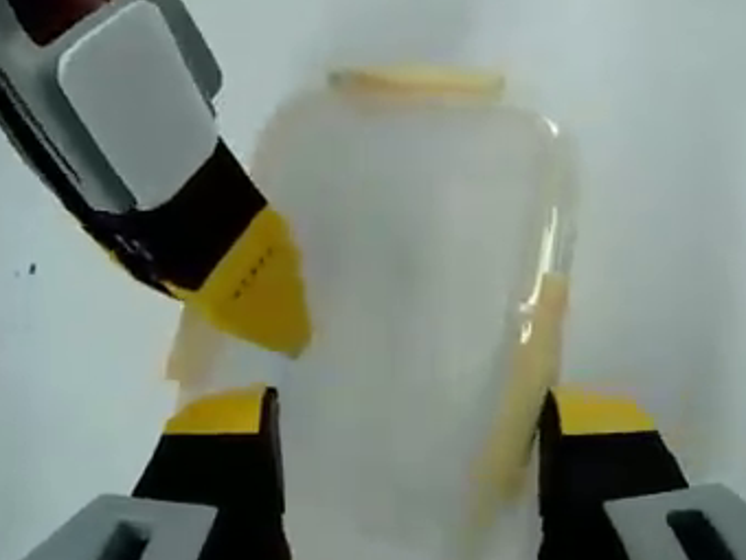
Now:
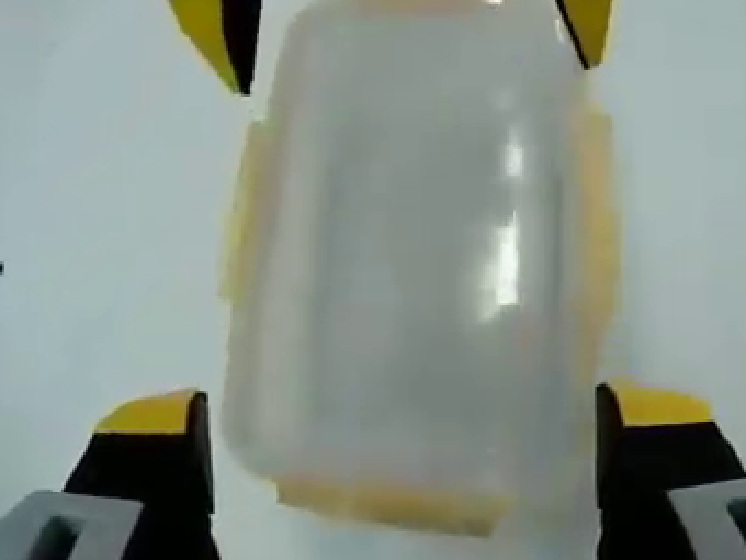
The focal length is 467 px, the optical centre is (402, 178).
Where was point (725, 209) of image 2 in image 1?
[729, 355]
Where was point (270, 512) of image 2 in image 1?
hidden
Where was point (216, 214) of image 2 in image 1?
hidden
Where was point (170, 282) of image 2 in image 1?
[168, 323]
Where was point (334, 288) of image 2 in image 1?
[306, 367]
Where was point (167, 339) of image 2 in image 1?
[159, 374]
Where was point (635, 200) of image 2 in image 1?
[627, 334]
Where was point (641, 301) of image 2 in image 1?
hidden
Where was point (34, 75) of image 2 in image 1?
hidden
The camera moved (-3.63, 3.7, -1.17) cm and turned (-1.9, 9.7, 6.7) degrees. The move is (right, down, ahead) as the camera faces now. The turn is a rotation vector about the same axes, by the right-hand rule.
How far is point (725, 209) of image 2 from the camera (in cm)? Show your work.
Match in image 1: (729, 355)
Lens distortion: too large to triangulate
Estimated depth ≈ 17.7 cm
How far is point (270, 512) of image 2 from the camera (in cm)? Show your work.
Match in image 1: hidden, so can't triangulate
Estimated depth ≈ 17.1 cm
